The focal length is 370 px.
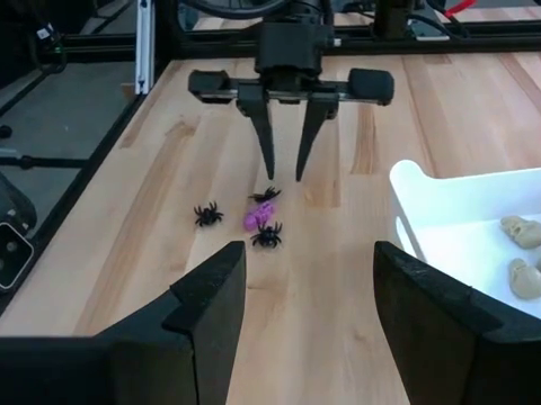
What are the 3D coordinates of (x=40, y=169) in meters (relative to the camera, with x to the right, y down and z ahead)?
(-1.108, -0.160, 1.788)

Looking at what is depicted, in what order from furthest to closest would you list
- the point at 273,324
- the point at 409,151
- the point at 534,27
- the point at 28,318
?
the point at 534,27 → the point at 409,151 → the point at 28,318 → the point at 273,324

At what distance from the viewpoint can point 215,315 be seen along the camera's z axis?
0.231 feet

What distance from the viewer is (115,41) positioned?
642 mm

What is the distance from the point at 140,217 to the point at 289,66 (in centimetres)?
20.1

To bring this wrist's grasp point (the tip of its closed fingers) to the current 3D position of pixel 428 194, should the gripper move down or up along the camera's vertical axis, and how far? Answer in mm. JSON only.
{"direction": "up", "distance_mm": 25}

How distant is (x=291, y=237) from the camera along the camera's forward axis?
0.33 meters

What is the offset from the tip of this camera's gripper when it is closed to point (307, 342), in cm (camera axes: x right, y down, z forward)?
(1.2, 8.3, 15.3)

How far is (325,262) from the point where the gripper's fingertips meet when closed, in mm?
205

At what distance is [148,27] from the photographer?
545mm

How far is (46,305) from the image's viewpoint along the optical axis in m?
0.30

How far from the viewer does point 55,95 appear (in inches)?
91.52

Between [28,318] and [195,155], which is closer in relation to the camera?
[28,318]

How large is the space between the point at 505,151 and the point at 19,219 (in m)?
0.48

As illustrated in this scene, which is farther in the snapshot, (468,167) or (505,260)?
(468,167)

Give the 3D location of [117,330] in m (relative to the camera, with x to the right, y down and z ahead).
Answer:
(-0.025, 0.021, 0.060)

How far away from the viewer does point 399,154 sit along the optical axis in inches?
15.62

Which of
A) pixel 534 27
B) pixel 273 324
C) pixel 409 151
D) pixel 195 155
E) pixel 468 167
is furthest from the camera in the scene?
pixel 534 27

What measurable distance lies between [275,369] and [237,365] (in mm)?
27

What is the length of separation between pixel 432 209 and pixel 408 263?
0.774 ft

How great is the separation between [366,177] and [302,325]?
17.5 centimetres

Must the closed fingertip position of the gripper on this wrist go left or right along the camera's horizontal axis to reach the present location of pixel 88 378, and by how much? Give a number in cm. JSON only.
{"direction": "left", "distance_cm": 3.1}

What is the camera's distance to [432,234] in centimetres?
31.2

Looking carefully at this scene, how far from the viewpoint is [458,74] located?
0.51 meters

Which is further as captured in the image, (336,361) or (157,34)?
(157,34)

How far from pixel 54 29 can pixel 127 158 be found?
0.39m

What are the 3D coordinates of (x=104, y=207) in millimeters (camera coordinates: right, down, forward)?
(-169, 5, 379)
